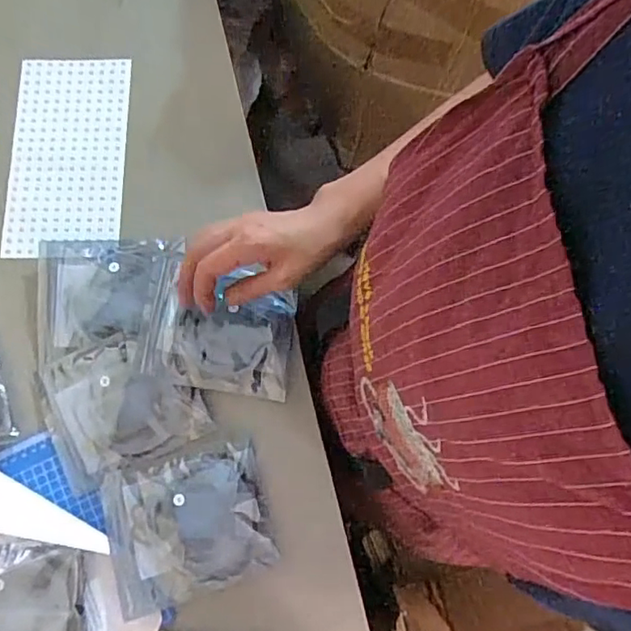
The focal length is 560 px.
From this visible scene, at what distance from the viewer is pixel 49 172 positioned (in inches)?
23.55

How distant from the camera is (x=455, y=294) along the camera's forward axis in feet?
0.941

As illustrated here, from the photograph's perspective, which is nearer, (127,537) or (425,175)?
(425,175)

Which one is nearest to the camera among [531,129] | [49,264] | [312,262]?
[531,129]

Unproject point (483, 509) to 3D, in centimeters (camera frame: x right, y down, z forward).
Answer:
(8.7, 10.2, 30.4)

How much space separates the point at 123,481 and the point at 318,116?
1.860ft

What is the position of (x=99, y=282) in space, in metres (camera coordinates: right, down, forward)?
(-0.221, -0.033, 0.559)

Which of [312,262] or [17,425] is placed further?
[17,425]

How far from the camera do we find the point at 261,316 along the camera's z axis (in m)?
0.556

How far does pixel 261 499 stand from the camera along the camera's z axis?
20.87 inches

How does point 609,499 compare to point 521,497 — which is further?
point 521,497

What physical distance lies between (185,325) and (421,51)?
40.7 centimetres

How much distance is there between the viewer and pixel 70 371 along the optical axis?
54.5 cm

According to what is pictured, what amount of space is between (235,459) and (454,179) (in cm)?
35.4

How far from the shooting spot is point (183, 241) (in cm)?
56.5

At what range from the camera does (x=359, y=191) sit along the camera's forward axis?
1.586 feet

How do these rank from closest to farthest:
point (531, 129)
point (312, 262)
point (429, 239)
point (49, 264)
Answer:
point (531, 129) → point (429, 239) → point (312, 262) → point (49, 264)

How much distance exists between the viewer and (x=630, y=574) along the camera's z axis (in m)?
0.227

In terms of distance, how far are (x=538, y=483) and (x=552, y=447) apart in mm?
22

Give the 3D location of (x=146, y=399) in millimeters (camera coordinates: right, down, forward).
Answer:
(-164, 80, 535)

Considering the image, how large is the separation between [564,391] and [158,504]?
408 millimetres

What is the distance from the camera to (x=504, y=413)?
26.4cm

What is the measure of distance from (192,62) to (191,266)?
25.54 inches
